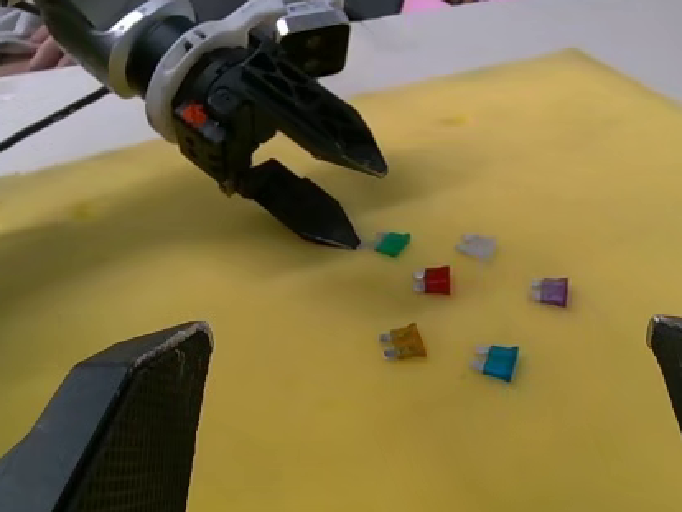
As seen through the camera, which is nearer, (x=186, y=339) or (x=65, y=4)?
(x=186, y=339)

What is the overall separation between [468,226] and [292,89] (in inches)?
4.95

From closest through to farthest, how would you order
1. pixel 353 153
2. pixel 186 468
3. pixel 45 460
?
pixel 45 460
pixel 186 468
pixel 353 153

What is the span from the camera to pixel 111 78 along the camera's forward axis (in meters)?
0.34

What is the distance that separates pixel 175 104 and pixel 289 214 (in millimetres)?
80

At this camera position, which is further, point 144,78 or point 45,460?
point 144,78

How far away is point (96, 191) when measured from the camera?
401mm

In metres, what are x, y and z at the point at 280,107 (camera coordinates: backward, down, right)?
(-0.300, -0.067, -0.027)

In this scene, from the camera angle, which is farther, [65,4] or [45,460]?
[65,4]

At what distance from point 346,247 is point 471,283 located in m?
0.07

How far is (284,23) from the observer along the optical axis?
338 mm

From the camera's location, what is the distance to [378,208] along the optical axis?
0.38 meters

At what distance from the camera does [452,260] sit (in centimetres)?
33.6

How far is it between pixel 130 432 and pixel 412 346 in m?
0.22

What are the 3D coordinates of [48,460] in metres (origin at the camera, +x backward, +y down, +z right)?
(-0.063, 0.020, -0.028)

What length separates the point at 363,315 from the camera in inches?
11.96

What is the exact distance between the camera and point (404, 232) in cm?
35.7

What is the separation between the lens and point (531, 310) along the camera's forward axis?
0.998 ft

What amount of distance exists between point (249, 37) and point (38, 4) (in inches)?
4.17

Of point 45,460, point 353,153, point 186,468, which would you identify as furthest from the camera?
point 353,153

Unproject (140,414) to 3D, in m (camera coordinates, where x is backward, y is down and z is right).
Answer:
(-0.074, 0.018, -0.023)

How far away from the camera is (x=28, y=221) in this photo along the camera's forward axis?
1.247 ft
